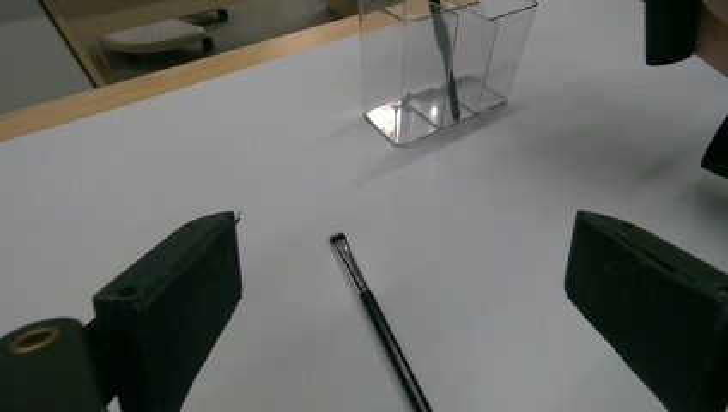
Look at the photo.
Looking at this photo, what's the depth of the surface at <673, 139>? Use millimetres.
About 301 millimeters
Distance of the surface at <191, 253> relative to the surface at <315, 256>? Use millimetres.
About 163 millimeters
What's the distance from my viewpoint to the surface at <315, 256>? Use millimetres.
About 234 millimeters
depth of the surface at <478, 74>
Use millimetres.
About 293 millimeters
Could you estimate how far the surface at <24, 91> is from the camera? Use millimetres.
About 1103 millimeters
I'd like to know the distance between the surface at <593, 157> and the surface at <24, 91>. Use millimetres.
About 1474 millimeters
